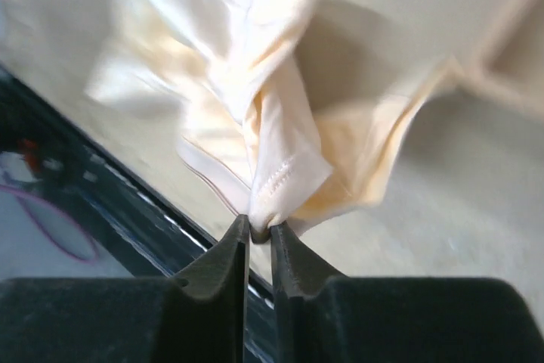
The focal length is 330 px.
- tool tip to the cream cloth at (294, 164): 3 centimeters
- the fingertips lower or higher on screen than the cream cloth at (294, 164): lower
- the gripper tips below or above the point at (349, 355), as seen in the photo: above
